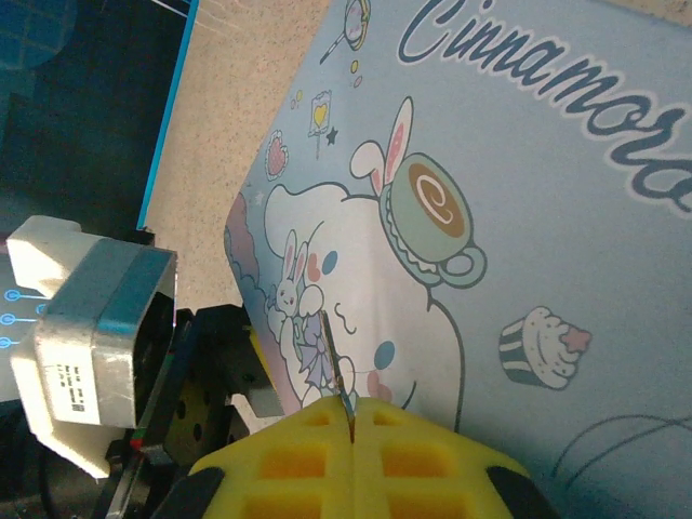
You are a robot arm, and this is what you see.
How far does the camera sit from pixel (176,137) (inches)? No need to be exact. 21 in
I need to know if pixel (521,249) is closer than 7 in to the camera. Yep
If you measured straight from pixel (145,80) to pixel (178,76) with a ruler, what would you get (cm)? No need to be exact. 5 cm
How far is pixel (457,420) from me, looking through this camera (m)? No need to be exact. 0.08 m
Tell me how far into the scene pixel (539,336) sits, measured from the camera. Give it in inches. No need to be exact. 3 in
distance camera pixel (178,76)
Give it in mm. 599 mm
